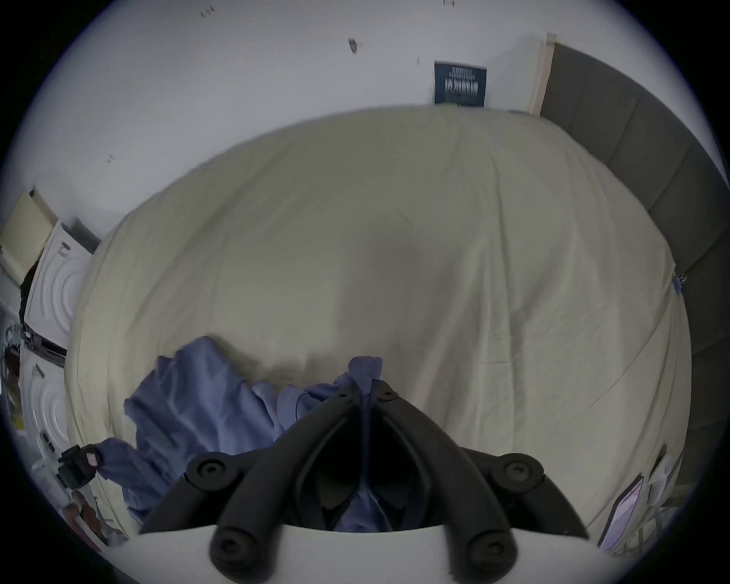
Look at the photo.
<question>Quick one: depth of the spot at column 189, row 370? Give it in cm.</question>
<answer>About 17.0 centimeters</answer>
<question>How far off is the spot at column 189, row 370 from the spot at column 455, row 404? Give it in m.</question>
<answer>About 0.259 meters</answer>
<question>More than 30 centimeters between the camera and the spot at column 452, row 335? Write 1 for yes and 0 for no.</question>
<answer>0</answer>
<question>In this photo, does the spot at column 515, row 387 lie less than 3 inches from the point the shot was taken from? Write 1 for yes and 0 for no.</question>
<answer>0</answer>
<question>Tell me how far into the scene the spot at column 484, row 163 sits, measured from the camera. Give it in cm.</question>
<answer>About 24.8 centimeters</answer>
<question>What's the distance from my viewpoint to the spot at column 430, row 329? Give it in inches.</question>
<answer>About 6.7 inches</answer>
